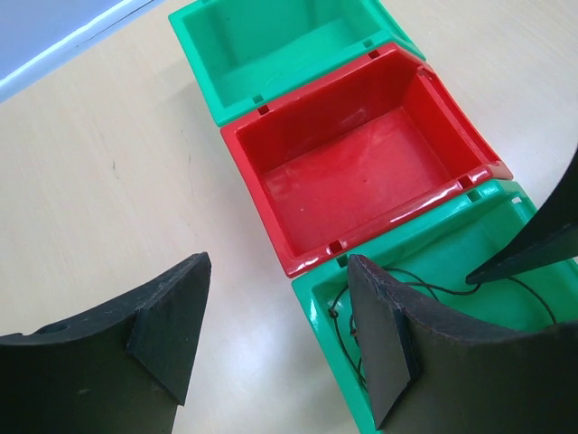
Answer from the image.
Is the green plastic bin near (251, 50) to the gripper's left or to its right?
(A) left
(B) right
(A)
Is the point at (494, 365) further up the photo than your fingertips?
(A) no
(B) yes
(A)
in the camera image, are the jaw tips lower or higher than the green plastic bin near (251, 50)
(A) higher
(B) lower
(B)
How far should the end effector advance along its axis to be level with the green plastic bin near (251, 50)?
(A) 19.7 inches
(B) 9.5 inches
(B)
